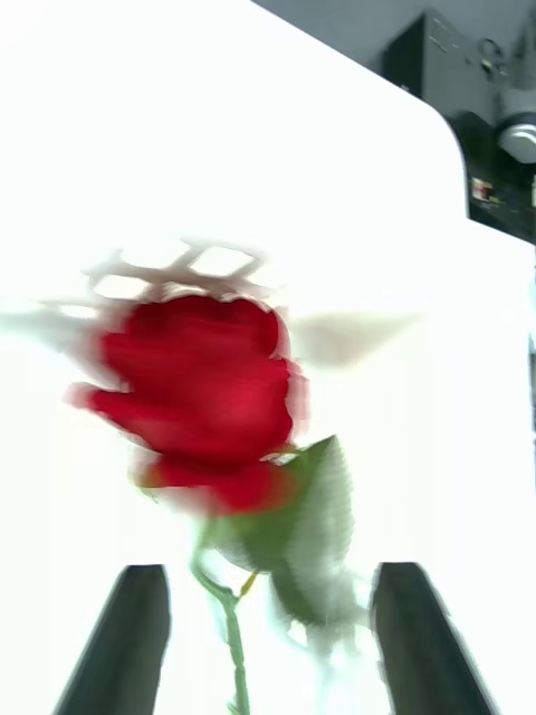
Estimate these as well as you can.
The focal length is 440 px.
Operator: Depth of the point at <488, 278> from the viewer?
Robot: Around 191 millimetres.
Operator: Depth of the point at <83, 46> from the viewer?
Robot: Around 214 millimetres.
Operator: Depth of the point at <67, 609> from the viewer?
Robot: Around 184 millimetres.
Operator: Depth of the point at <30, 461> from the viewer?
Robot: Around 184 millimetres.
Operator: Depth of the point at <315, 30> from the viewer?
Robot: Around 1430 millimetres.
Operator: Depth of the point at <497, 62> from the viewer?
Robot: Around 1716 millimetres.
